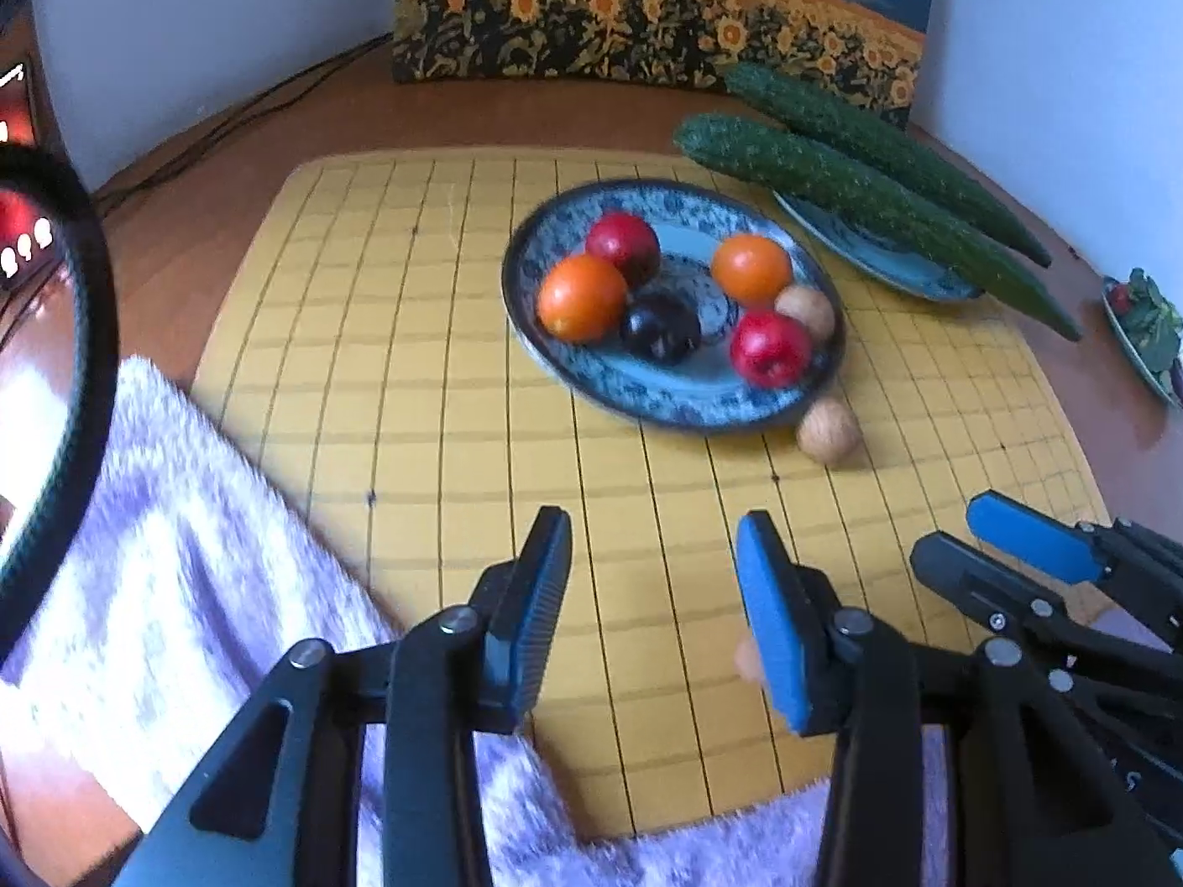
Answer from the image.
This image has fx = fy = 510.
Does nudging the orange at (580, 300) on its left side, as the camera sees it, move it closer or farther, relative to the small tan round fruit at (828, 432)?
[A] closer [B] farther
A
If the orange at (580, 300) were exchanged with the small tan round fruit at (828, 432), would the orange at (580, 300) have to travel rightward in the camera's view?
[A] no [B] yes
B
